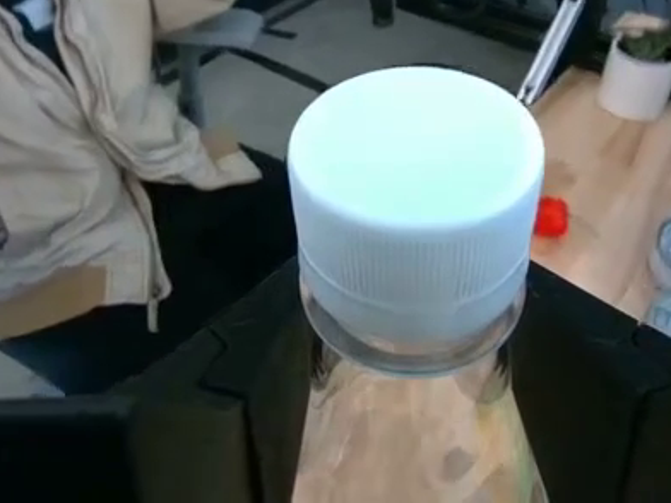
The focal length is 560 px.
How wide should I open the fingers to get around the white cap?
A: 1.5 centimeters
B: 0.5 centimeters
C: 0.8 centimeters
D: 2.7 centimeters
Answer: D
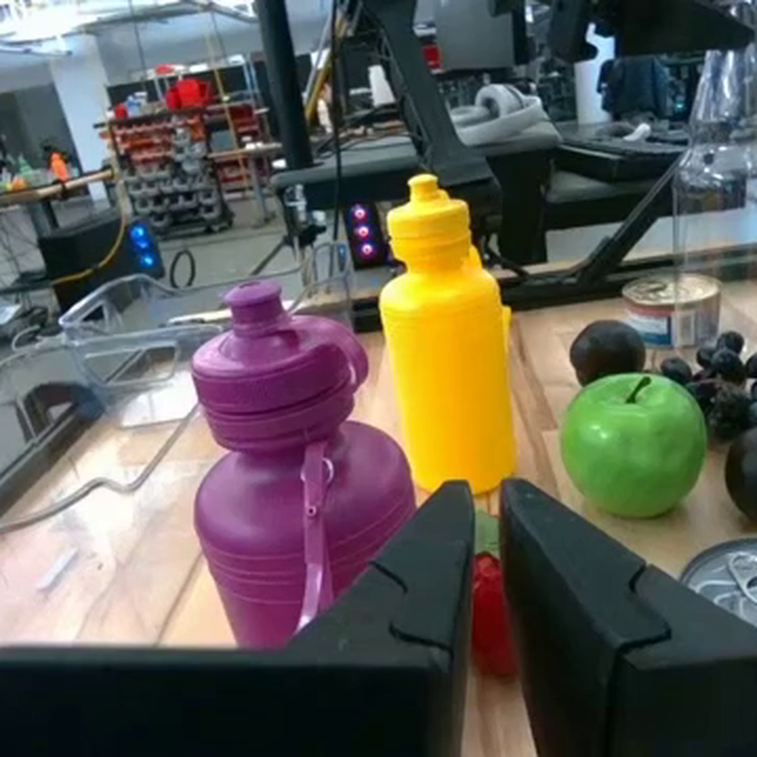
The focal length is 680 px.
How wide should I open the fingers to get around the yellow bottle at [444, 324]?
A: 10.5 centimeters
B: 7.0 centimeters
C: 15.6 centimeters
Answer: B
